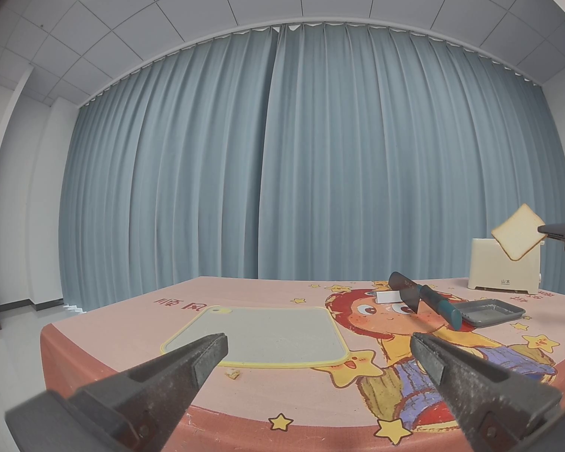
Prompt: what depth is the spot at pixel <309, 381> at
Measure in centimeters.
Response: 16.4 cm

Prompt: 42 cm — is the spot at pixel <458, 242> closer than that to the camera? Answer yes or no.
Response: no

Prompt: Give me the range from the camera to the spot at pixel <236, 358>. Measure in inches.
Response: 8.3 in

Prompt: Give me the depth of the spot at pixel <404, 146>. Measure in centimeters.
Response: 108.3 cm

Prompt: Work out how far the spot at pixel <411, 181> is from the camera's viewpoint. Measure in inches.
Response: 41.7 in

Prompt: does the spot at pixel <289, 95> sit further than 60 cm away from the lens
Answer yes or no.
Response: yes

